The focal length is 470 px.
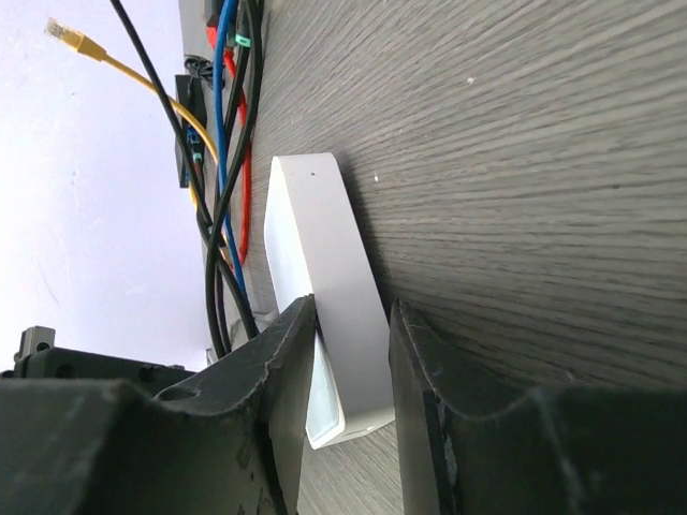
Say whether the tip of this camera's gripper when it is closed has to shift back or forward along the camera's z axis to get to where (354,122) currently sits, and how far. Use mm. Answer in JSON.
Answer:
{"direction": "forward", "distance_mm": 23}

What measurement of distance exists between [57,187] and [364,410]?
72.5 centimetres

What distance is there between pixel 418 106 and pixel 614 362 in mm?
85

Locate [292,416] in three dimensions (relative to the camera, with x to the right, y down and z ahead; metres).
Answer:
(-0.011, 0.035, 0.102)

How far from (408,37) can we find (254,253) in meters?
0.248

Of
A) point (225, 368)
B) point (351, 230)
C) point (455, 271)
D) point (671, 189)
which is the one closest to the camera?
point (671, 189)

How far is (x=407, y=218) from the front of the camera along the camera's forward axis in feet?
0.472

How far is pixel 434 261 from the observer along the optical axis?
0.132 metres

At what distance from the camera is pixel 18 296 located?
2.262ft

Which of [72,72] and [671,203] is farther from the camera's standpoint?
[72,72]

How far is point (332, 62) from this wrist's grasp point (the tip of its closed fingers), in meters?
0.102

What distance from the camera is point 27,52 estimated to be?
0.676 m

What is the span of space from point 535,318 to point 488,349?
1.9 centimetres

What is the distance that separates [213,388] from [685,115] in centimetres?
8.5

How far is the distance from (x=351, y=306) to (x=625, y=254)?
87 mm

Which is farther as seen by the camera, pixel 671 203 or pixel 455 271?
pixel 455 271

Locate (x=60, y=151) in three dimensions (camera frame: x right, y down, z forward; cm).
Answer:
(-41.9, -15.7, 69.9)

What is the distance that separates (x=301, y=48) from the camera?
0.715 feet

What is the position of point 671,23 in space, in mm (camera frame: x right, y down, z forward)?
(49, -35, 67)

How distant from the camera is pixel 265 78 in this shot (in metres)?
0.280

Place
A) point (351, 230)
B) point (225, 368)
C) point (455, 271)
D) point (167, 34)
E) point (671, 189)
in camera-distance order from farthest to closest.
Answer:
point (167, 34) > point (351, 230) > point (455, 271) > point (225, 368) > point (671, 189)

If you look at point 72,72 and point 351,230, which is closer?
point 351,230

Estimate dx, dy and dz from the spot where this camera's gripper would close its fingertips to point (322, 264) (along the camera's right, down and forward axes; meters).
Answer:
(-0.009, -0.015, 0.006)

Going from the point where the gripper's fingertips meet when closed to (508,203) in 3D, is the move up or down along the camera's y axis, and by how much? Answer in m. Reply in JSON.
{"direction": "up", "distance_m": 0.029}

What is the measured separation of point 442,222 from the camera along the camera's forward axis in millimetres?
126

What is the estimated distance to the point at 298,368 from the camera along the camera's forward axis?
112 millimetres

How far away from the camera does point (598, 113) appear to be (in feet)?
0.261
